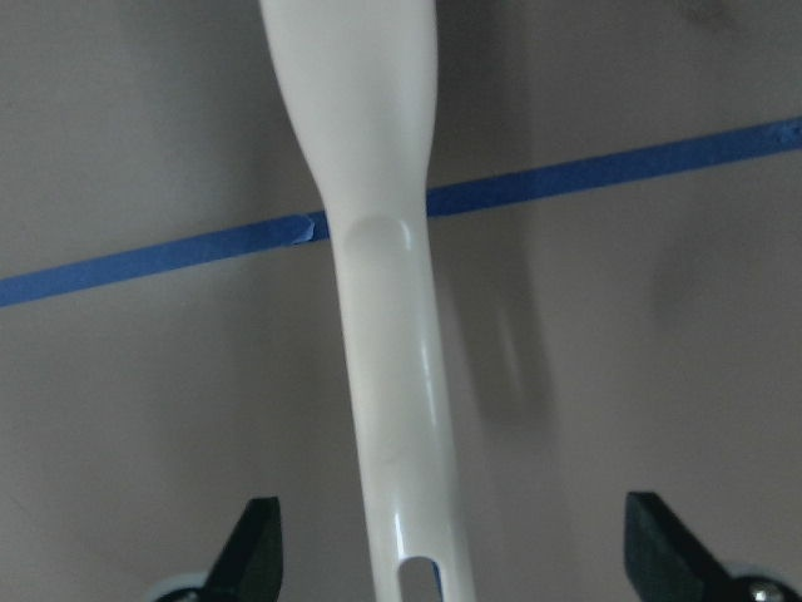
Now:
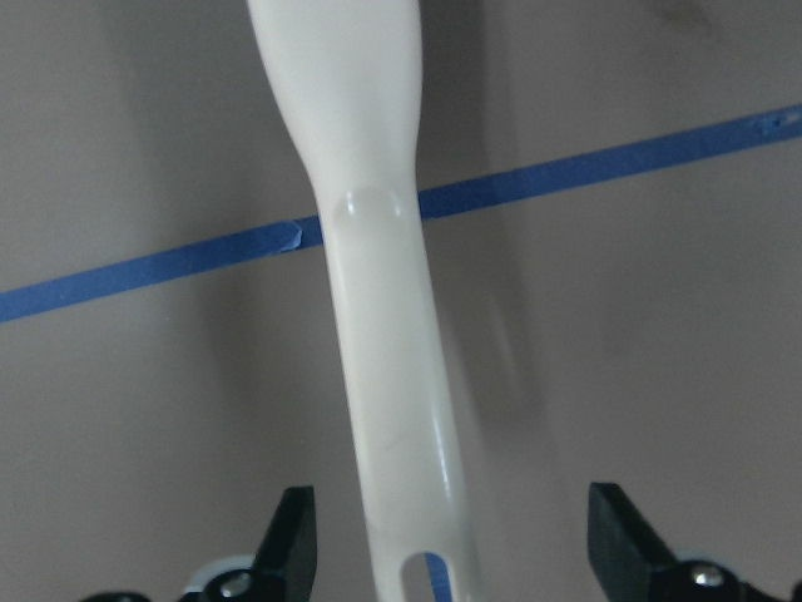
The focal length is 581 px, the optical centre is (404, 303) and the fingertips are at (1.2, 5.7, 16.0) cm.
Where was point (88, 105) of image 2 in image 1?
[105, 96]
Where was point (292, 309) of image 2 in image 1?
[303, 297]
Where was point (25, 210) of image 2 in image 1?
[46, 196]
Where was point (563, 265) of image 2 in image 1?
[570, 264]
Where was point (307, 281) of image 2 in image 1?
[319, 273]
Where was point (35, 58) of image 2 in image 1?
[52, 47]
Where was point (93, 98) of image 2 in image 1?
[110, 89]
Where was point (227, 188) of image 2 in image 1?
[242, 181]
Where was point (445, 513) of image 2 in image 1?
[441, 521]
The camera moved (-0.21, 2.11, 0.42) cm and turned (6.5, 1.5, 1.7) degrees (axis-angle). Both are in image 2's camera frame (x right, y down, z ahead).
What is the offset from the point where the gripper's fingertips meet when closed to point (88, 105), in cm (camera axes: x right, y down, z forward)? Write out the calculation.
In image 1: (105, 96)
Lens distortion: small
With the camera's turn undone = (105, 96) rotated by (-6.5, -1.5, -1.7) degrees = (91, 174)
Shift in y = 174 - 105 = 69 px
Pixels from centre = 174 - 303 = -129 px
Depth = (focal length * move down - pixels from centre * move ahead) / shift = (581 * 2.11 - (-129) * 0.42) / 69 = (1225.91 - (-54.18)) / 69 = 1280.09 / 69 = 18.6 cm
Right of the camera = (x - centre x) * depth / focal length = (88 - 404) * 18.6 / 581 = -10.1 cm
Down from the camera = (y - centre y) * depth / focal length = (105 - 303) * 18.6 / 581 = -6.3 cm
Offset = (right, down, depth) - fingertips = (-10.1, -6.3, 18.6) - (1.2, 5.7, 16.0) = (-11.3, -12.0, 2.6) cm
Between the fingers? no
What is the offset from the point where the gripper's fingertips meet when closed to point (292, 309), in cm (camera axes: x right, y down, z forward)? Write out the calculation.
In image 1: (303, 297)
Lens distortion: small
With the camera's turn undone = (303, 297) rotated by (-6.5, -1.5, -1.7) degrees = (287, 367)
Shift in y = 367 - 309 = 58 px
Pixels from centre = 367 - 303 = 64 px
Depth = (focal length * move down - pixels from centre * move ahead) / shift = (581 * 2.11 - 64 * 0.42) / 58 = (1225.91 - 26.88) / 58 = 1199.03 / 58 = 20.7 cm
Right of the camera = (x - centre x) * depth / focal length = (292 - 404) * 20.7 / 581 = -4.0 cm
Down from the camera = (y - centre y) * depth / focal length = (309 - 303) * 20.7 / 581 = 0.2 cm
Offset = (right, down, depth) - fingertips = (-4.0, 0.2, 20.7) - (1.2, 5.7, 16.0) = (-5.2, -5.5, 4.7) cm
Between the fingers? no
